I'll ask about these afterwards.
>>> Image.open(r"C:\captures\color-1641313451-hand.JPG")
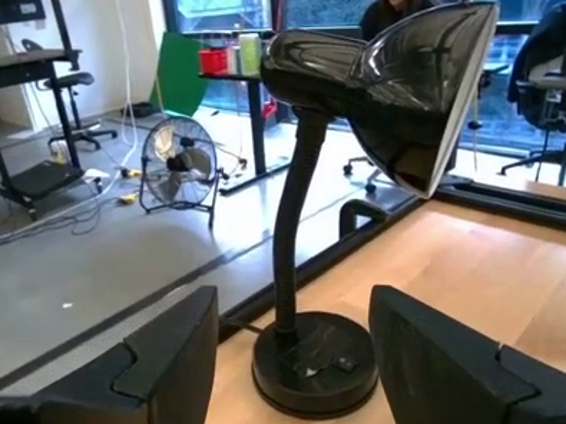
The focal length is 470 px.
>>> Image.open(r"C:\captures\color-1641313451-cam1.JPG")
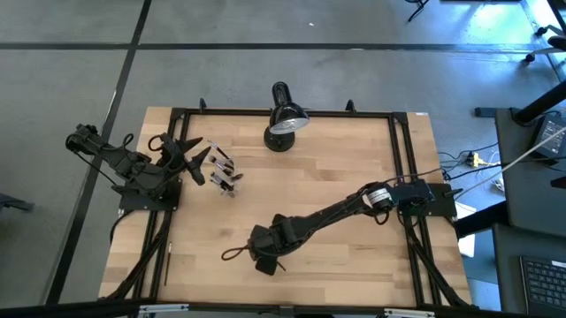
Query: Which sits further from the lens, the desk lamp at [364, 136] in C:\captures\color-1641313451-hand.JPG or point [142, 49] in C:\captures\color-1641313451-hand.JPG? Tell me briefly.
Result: Point [142, 49] in C:\captures\color-1641313451-hand.JPG, I'd say.
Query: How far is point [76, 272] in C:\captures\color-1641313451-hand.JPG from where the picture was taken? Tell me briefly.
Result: About 7.5 ft.
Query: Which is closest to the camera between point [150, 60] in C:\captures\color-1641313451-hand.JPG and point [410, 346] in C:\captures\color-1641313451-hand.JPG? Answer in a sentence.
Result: Point [410, 346] in C:\captures\color-1641313451-hand.JPG sits closer.
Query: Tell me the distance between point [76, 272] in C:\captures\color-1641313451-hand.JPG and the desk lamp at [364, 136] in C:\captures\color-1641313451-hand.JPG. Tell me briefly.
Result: About 7.4 ft apart.
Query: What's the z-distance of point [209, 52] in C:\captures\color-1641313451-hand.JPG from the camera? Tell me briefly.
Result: 8.9 ft.
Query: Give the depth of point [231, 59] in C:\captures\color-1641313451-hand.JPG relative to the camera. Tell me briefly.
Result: Looks like 8.7 ft.
